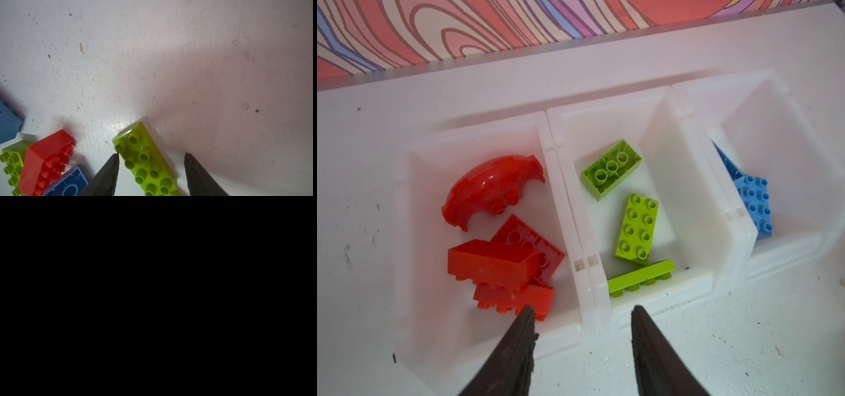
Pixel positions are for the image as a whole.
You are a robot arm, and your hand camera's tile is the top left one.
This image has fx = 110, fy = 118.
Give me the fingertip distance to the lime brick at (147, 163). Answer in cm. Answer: 0.3 cm
